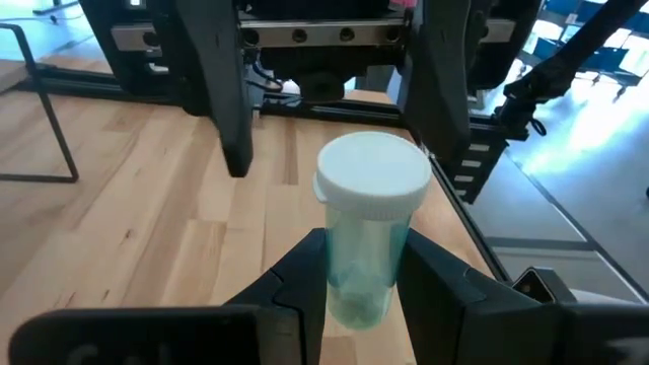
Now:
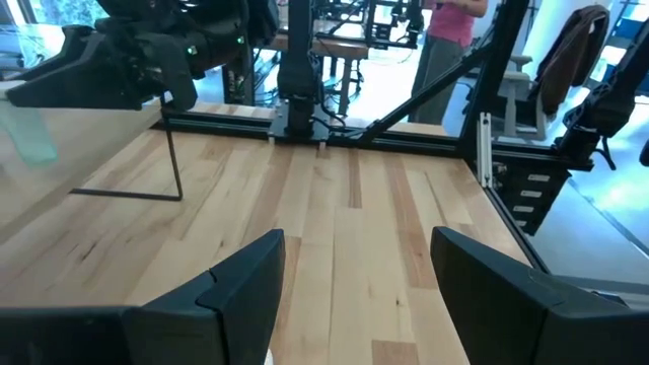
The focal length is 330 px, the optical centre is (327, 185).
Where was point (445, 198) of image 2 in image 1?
hidden
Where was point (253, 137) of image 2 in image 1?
[172, 104]
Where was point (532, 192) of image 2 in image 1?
[473, 161]
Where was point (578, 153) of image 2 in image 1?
[515, 123]
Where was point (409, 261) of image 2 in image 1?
hidden
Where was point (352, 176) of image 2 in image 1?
[288, 149]
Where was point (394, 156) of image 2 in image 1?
[335, 126]
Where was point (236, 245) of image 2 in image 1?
[146, 235]
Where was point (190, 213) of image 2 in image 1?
[87, 197]
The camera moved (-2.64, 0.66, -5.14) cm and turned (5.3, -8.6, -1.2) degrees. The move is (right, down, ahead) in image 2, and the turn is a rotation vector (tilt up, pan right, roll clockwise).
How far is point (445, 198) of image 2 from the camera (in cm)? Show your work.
In image 1: hidden, so can't triangulate
Depth by eye ≈ 57.8 cm
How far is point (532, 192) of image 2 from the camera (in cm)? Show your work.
In image 1: (473, 161)
Lens distortion: small
Without the rotation = (473, 161) rotated by (-5.3, 8.6, 1.2) degrees = (537, 195)
Disparity in x = 537 − 532 = 5 px, too small to triangulate
Depth by eye ≈ 74.5 cm
